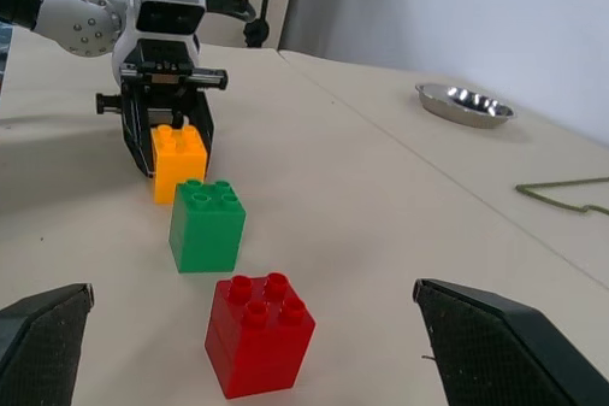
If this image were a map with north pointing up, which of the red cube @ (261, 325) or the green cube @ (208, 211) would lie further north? The green cube
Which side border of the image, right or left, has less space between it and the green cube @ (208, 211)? Left
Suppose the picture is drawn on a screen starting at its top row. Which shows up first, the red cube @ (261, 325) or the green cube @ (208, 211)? The green cube
